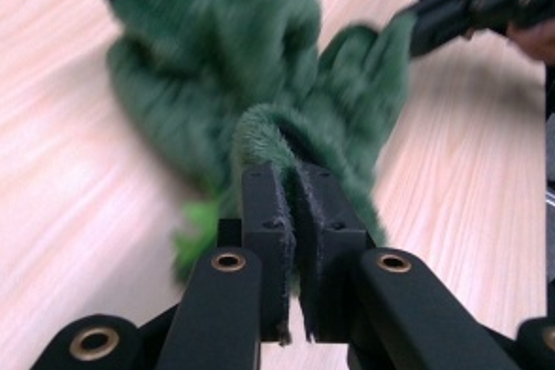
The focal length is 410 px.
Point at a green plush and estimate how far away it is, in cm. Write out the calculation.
Location: (236, 100)
Edges: (127, 111), (405, 97)
Apparent span = √((405 − 127)² + (111 − 97)²) = 278 px
Physical span ≈ 14.5 cm
Distance from the camera = focal length × physical span / apparent span = 410 × 14.5 / 278 = 21.4 cm
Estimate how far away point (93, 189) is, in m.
0.20
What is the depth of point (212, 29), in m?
0.20
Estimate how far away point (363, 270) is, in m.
0.07
